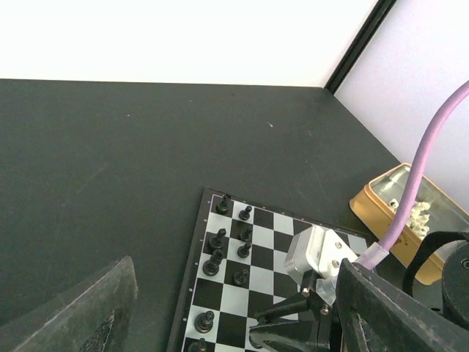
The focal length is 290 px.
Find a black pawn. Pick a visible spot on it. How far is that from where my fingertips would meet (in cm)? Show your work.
Where the fingertips would meet: at (237, 277), depth ~ 9.6 cm
Black pawn: at (204, 320), depth ~ 28.7 cm
Ahead = object depth - fingertip depth = 28.7 - 9.6 = 19.1 cm
Right of the fingertips ~ -3.2 cm
Down from the fingertips ~ 11.0 cm
Straight-line distance = sqrt(ahead**2 + right**2 + down**2) = sqrt(19.1**2 + (-3.2)**2 + 11.0**2) = 22.3 cm
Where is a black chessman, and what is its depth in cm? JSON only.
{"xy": [210, 268], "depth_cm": 32.8}
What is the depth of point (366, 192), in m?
0.491
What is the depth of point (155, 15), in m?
0.513
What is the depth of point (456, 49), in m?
0.621
